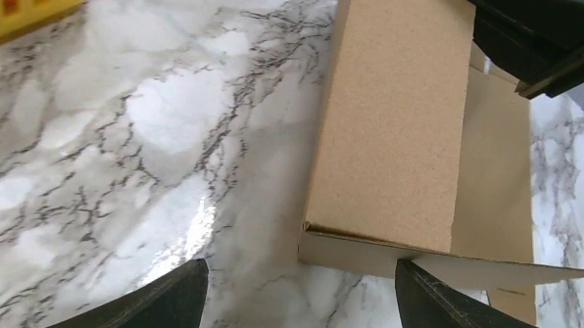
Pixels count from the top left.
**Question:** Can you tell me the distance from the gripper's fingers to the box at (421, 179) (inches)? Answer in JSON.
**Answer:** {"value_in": 2.2}

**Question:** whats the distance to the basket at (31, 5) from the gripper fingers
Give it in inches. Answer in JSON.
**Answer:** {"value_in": 6.5}

